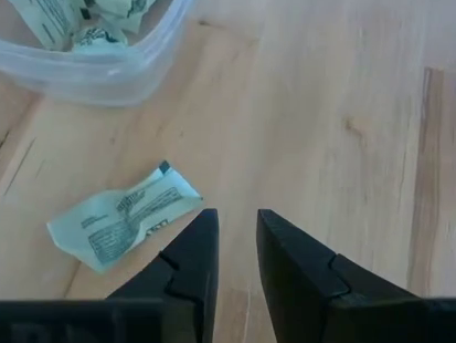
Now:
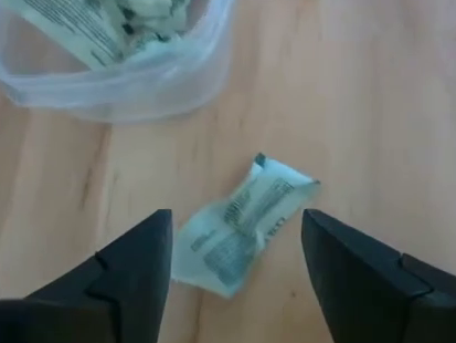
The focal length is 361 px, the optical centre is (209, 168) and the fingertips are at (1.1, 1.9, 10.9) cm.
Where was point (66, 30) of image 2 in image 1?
out of view
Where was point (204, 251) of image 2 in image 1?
[92, 230]
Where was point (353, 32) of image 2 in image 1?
[273, 84]
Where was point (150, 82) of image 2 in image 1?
[89, 75]
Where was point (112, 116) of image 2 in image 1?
[46, 89]
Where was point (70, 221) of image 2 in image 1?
out of view
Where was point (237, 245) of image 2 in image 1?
[122, 232]
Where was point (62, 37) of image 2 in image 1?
[18, 2]
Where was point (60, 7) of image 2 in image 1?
out of view
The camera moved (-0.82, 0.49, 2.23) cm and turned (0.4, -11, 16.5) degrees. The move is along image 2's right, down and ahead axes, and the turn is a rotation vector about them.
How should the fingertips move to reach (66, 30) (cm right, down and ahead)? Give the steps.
Same point in image 1: out of view, so can't triangulate
Depth ~ 13.9 cm
Right of the camera = (x - centre x) * depth / focal length = (66 - 209) * 13.9 / 361 = -5.5 cm
Down from the camera = (y - centre y) * depth / focal length = (30 - 168) * 13.9 / 361 = -5.3 cm
Offset = (right, down, depth) - fingertips = (-5.5, -5.3, 13.9) - (1.1, 1.9, 10.9) = (-6.6, -7.2, 3.0) cm
If I closed now, would that point be between the fingertips? no
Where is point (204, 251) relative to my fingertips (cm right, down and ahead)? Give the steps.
Same point in image 1: (92, 230)
Lens distortion: small, but the point shifts too little to triangulate reliably
Depth ~ 12.4 cm
Right of the camera = (x - centre x) * depth / focal length = (204 - 209) * 12.4 / 361 = -0.2 cm
Down from the camera = (y - centre y) * depth / focal length = (251 - 168) * 12.4 / 361 = 2.9 cm
Offset = (right, down, depth) - fingertips = (-0.2, 2.9, 12.4) - (1.1, 1.9, 10.9) = (-1.3, 1.0, 1.5) cm
If I closed now, would that point be between the fingertips? maybe
